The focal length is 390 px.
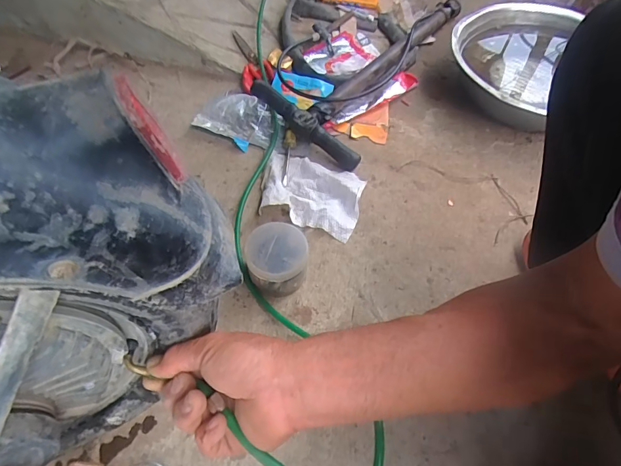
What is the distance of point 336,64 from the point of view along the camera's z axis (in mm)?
883

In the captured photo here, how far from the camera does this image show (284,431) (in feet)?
0.91

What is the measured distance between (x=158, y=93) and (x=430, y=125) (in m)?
0.57

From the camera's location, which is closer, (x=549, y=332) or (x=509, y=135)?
(x=549, y=332)

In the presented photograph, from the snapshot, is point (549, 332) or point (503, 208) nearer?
point (549, 332)

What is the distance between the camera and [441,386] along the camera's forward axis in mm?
289

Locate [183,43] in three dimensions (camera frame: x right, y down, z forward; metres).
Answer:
(-0.266, -0.396, 0.825)

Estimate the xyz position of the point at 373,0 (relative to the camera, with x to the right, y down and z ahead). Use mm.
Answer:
(159, -590, 1003)

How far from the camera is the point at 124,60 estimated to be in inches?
33.43

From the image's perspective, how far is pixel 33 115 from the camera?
0.15 meters

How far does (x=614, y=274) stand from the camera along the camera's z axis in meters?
0.28

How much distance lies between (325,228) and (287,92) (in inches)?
12.42

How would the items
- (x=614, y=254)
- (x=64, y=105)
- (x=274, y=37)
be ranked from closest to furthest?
1. (x=64, y=105)
2. (x=614, y=254)
3. (x=274, y=37)

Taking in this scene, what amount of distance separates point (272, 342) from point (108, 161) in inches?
7.08

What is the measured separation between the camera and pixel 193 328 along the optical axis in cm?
30.9

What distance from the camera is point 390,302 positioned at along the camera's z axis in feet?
1.85

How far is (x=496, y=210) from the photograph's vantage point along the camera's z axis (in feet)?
2.24

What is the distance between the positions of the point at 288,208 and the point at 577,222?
0.39m

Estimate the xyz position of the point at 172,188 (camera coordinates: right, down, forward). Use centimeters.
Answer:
(-7.1, -2.3, 20.3)

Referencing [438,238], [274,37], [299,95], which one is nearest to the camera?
[438,238]

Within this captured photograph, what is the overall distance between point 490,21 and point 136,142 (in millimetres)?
986

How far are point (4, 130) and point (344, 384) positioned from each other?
24.2 cm

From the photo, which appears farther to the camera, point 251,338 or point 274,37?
point 274,37
